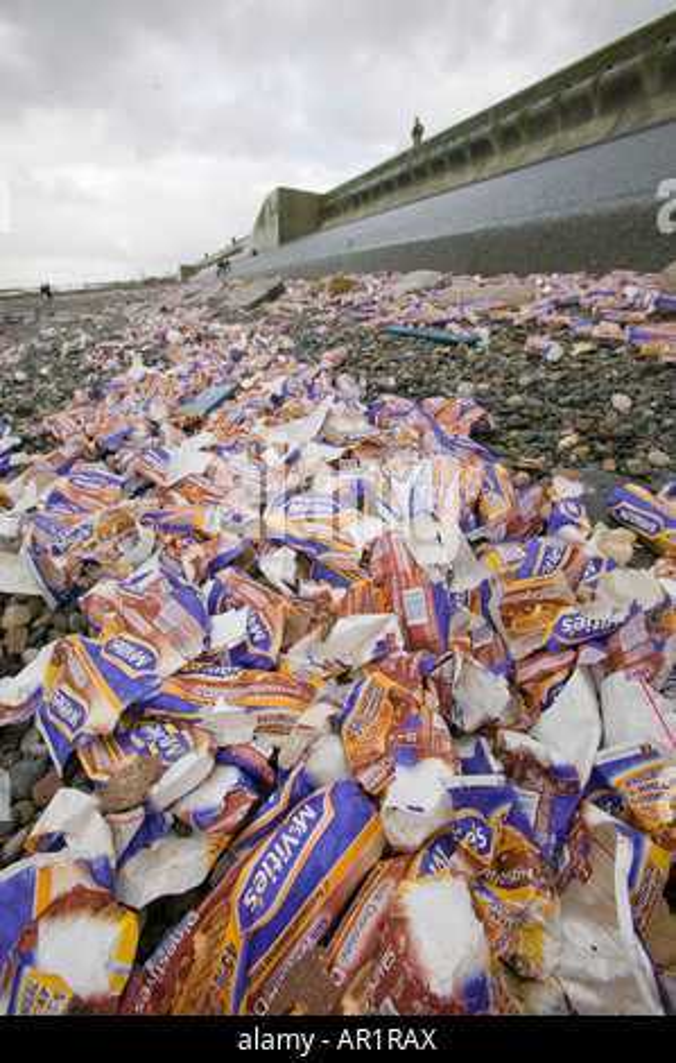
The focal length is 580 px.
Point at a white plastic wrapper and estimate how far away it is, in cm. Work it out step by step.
Pixel: (611, 923)
Endpoints: (604, 1014), (616, 819)
Apparent span = √((616 - 604)² + (1014 - 819)²) = 195 px
Physical span ≈ 11.6 cm
Depth = focal length × physical span / apparent span = 580 × 11.6 / 195 = 34.5 cm
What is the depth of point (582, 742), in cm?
44.0
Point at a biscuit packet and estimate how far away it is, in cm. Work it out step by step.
Pixel: (263, 912)
Endpoints: (123, 1014), (371, 806)
Apparent span = √((371 - 123)² + (1014 - 806)²) = 324 px
Physical span ≈ 20.1 cm
Depth = focal length × physical span / apparent span = 580 × 20.1 / 324 = 36.0 cm
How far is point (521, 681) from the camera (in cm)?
50.0
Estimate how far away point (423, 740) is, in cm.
43.1
